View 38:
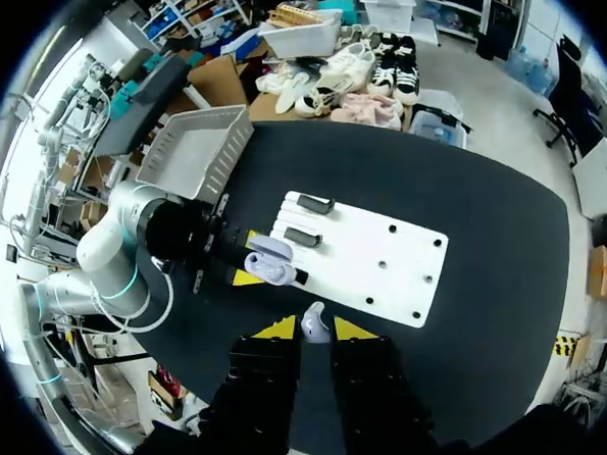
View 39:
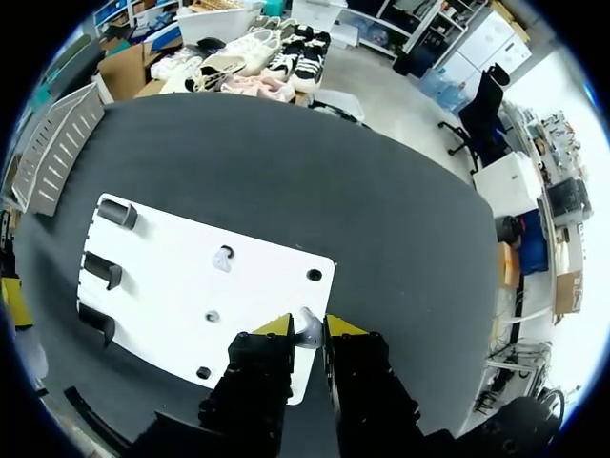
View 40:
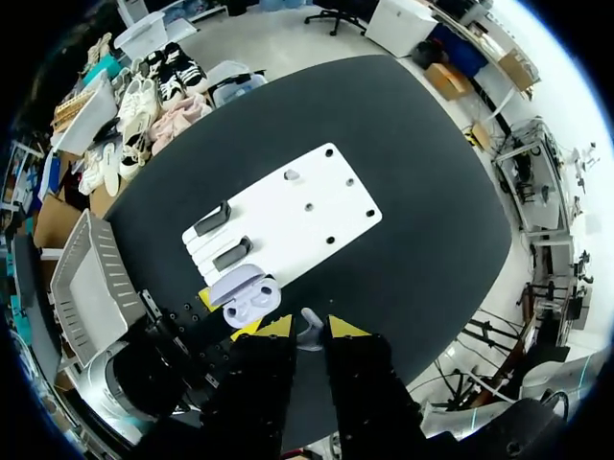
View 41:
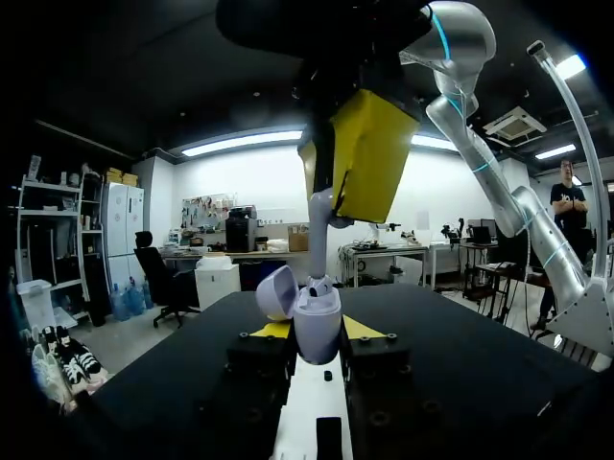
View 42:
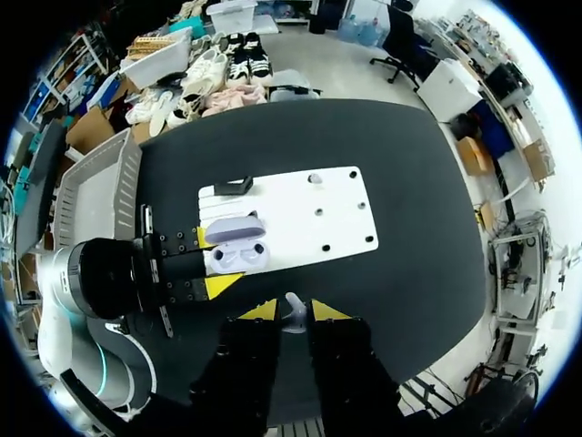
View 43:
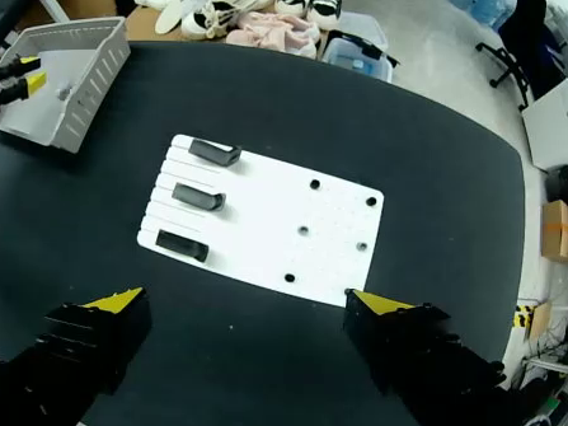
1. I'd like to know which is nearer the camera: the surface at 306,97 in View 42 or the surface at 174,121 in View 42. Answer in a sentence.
The surface at 174,121 in View 42 is the nearer one.
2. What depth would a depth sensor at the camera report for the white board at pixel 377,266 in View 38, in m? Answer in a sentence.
I'd estimate 0.322 m.
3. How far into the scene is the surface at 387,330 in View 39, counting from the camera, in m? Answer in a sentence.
It's roughly 0.198 m from the lens.
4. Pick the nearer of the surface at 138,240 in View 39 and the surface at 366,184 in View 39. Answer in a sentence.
The surface at 138,240 in View 39 is closest.
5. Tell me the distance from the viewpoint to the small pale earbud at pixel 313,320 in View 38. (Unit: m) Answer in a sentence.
That's 0.093 m.
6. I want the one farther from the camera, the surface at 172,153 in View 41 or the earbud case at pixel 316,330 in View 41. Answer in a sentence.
The surface at 172,153 in View 41 is further.
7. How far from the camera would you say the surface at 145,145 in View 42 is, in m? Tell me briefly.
Roughly 0.325 m.
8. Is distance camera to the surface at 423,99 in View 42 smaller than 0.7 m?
nope
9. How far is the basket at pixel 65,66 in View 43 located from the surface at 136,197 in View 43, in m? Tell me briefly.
approx 0.363 m
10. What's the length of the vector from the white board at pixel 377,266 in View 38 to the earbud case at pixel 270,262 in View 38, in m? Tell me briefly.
About 0.190 m, straight-line.
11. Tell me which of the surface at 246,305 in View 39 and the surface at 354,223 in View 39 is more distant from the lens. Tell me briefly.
Probably the surface at 354,223 in View 39.
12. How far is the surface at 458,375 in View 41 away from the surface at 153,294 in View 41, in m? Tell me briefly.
About 2.522 m.
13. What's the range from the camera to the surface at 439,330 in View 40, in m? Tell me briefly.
About 0.342 m from the camera.
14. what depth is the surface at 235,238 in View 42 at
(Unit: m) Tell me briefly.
Depth: 0.145 m.
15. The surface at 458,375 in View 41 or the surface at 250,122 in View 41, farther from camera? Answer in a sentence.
The surface at 250,122 in View 41 is the more distant one.
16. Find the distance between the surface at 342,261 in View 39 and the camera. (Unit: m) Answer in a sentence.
The camera is 0.202 m from the surface at 342,261 in View 39.
